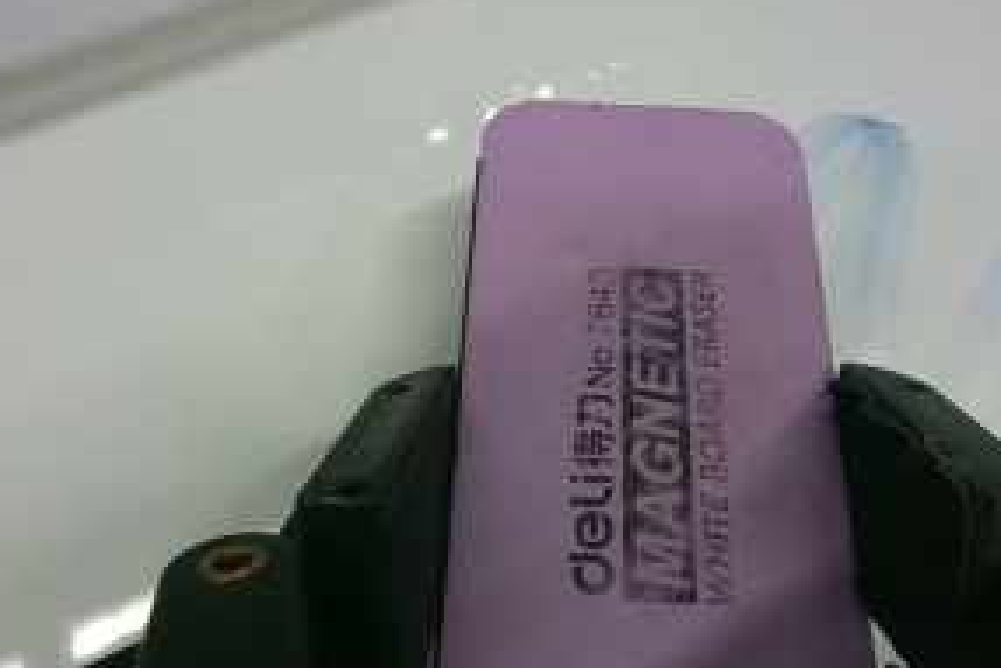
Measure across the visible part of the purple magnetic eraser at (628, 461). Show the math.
True size ≈ 4.3 cm
Edges: (460, 461), (838, 461)
Size in pixels = 838 - 460 = 378 px
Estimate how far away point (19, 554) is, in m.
0.114
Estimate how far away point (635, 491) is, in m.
0.084
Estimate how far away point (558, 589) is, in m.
0.080
